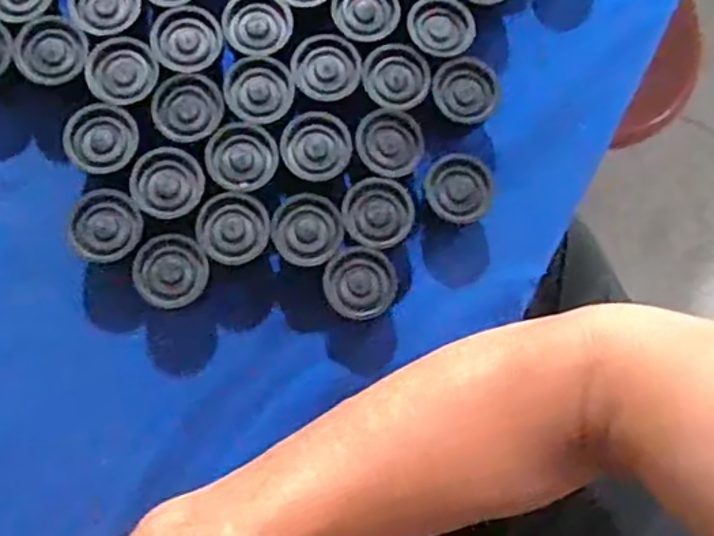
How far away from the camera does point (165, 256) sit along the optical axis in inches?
14.41

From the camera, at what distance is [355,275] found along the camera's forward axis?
0.374m

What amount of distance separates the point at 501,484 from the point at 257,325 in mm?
144

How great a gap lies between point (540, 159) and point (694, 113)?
3.137 ft

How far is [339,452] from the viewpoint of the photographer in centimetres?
32.7

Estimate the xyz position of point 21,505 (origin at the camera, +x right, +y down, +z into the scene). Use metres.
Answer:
(-0.167, 0.118, 0.379)

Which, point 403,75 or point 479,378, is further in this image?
point 403,75

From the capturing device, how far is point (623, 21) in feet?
1.442

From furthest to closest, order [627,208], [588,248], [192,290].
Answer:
[627,208] → [588,248] → [192,290]

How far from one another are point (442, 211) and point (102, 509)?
0.227 m

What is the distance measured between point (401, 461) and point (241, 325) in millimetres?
118

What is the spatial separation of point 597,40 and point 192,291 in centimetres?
26.9

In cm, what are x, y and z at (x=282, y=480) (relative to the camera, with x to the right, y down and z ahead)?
(-3.2, 9.1, 32.4)

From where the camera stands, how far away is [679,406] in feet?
0.936

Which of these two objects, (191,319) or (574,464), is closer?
(574,464)

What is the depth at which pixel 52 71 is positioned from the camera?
1.243 ft

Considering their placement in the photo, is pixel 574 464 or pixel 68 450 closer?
pixel 574 464

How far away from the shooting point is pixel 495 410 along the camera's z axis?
32.6 cm

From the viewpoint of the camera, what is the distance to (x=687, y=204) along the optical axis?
1.117m

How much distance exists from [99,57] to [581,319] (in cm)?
26.5

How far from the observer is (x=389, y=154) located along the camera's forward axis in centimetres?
38.5

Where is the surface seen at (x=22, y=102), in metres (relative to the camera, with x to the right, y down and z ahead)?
(-0.173, -0.086, 0.395)

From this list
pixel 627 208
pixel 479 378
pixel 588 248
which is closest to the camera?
pixel 479 378
